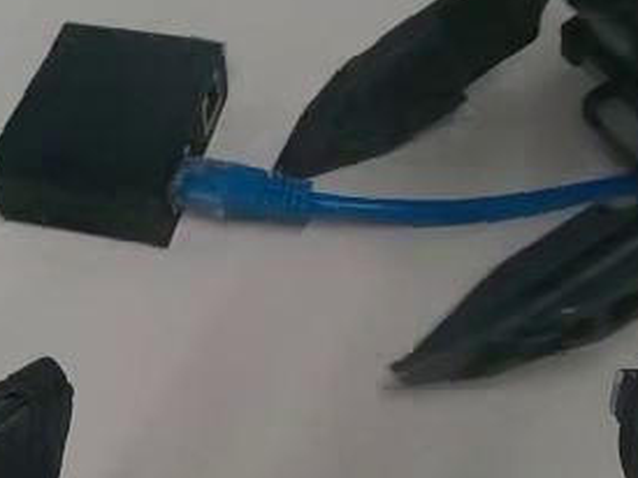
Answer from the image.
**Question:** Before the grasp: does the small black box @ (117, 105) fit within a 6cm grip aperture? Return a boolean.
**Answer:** True

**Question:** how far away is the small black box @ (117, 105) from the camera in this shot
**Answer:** About 0.223m.

